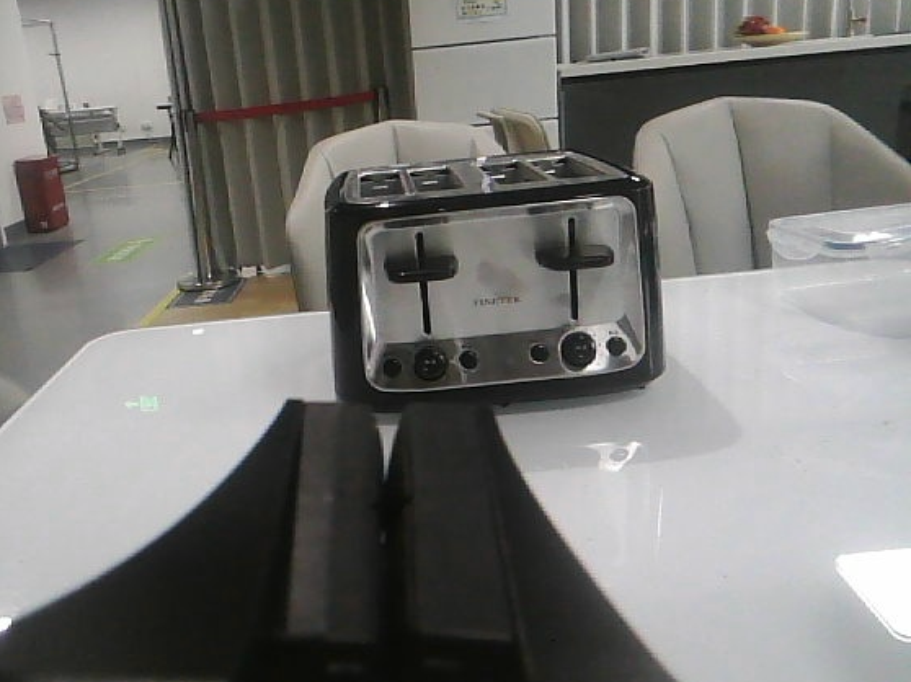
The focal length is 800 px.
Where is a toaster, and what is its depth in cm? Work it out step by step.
Pixel: (495, 284)
Opposite edges: (326, 293), (656, 265)
Size in pixels = √((656 − 326)² + (293 − 265)²) = 331 px
Actual size ≈ 24.8 cm
Distance from the camera = focal length × actual size ÷ size in pixels = 800 × 24.8 ÷ 331 = 59.9 cm
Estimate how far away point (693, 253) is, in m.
1.328
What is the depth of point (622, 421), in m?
0.580
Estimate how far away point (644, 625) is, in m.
0.380
